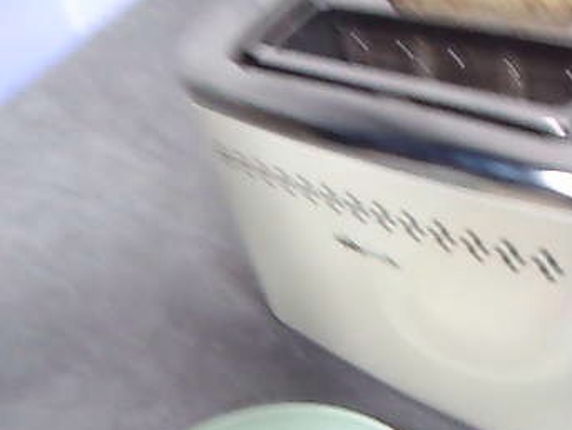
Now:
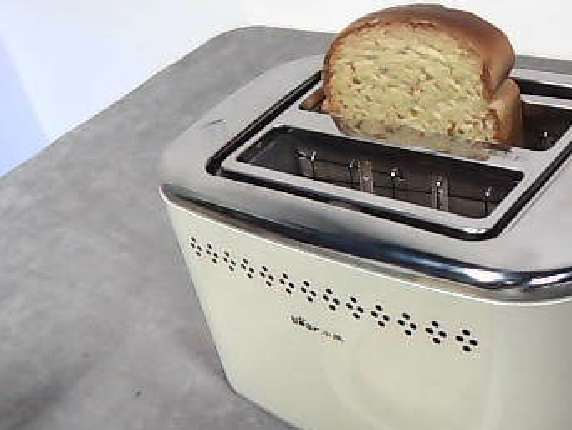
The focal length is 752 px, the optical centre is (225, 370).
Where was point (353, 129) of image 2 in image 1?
[405, 1]
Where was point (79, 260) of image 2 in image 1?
[112, 173]
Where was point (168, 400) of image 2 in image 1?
[206, 328]
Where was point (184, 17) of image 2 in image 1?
out of view
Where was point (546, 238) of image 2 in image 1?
out of view
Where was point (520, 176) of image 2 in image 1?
out of view
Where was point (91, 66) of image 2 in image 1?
out of view
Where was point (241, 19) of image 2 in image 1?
out of view
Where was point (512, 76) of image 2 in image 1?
out of view
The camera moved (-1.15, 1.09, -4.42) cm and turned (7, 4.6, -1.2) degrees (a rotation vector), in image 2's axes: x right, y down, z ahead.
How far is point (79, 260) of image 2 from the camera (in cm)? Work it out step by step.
Same point in image 1: (112, 173)
Lens distortion: small
With the camera's turn undone = (112, 173) rotated by (-7, -4.6, 1.2) degrees = (56, 264)
Disparity in x = 56 - 79 = -23 px
Pixels from centre = 56 - 225 = -169 px
Depth = (focal length · move right - pixels from centre · move ahead) / disparity = (752 · (-1.15) - (-169) · (-4.42)) / (-23) = (-864.8 - 746.98) / (-23) = -1611.78 / (-23) = 70.1 cm
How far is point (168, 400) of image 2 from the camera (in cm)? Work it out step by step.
Same point in image 1: (206, 328)
Lens distortion: small
With the camera's turn undone = (206, 328) rotated by (-7, -4.6, 1.2) degrees = (145, 419)
Disparity in x = 145 - 168 = -23 px
Pixels from centre = 145 - 225 = -80 px
Depth = (focal length · move right - pixels from centre · move ahead) / disparity = (752 · (-1.15) - (-80) · (-4.42)) / (-23) = (-864.8 - 353.6) / (-23) = -1218.4 / (-23) = 53.0 cm
